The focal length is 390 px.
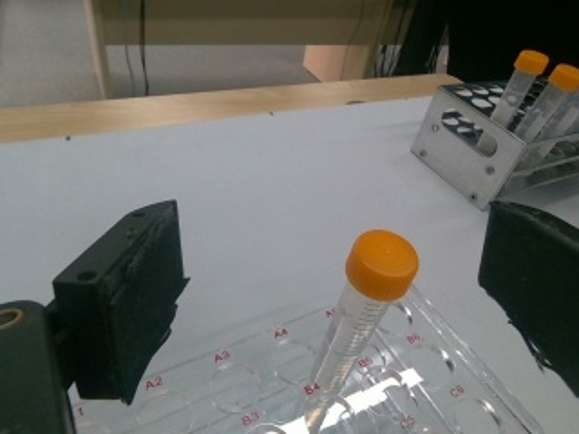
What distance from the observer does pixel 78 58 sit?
6.543 feet

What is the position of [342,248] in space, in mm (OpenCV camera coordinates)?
(40, 24, 294)

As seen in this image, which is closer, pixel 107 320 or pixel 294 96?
pixel 107 320

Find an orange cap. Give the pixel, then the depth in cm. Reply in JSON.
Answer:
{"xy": [379, 272], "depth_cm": 11.6}

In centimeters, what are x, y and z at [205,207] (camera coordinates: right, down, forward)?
(-6.5, -0.8, 30.4)

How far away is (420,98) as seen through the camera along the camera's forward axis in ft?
1.72

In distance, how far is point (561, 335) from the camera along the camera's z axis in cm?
7.6

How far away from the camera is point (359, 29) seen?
5.480 ft

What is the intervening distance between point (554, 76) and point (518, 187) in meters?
0.10

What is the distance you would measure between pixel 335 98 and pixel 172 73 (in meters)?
1.72

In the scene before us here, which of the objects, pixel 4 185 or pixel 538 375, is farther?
pixel 4 185

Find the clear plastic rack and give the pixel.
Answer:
(270, 380)

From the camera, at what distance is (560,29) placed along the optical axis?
3.426 ft

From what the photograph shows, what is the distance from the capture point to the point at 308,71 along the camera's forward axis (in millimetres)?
2316

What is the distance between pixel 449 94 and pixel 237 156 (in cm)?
20.4

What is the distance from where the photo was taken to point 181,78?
6.474 feet

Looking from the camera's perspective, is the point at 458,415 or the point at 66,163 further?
the point at 66,163

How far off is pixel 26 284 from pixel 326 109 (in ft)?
1.14

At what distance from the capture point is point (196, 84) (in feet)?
6.41
